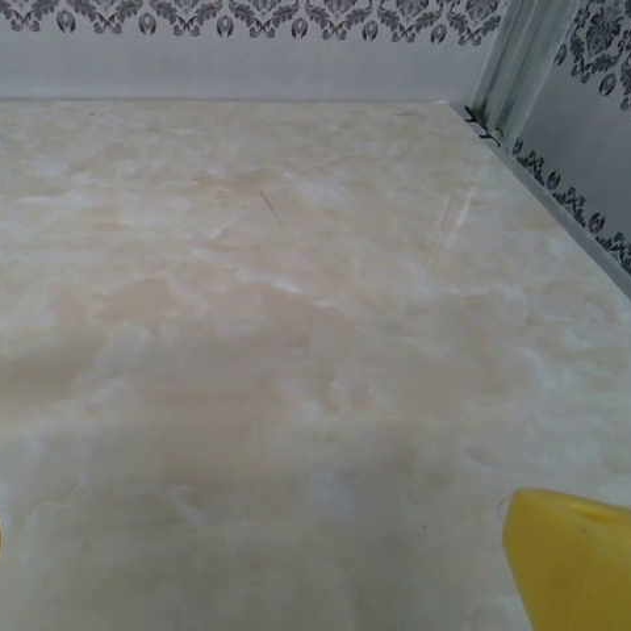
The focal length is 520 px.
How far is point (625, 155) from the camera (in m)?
0.355
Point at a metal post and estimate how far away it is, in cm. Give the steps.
Position in the image: (519, 59)
Edge pixels: (491, 51), (544, 74)
Apparent size = √((544 − 491)² + (74 − 51)²) = 58 px
Real size ≈ 4.9 cm
Depth = focal length × real size ÷ apparent size = 520 × 4.9 ÷ 58 = 43.9 cm
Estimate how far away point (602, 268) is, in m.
0.291
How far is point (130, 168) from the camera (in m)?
0.325
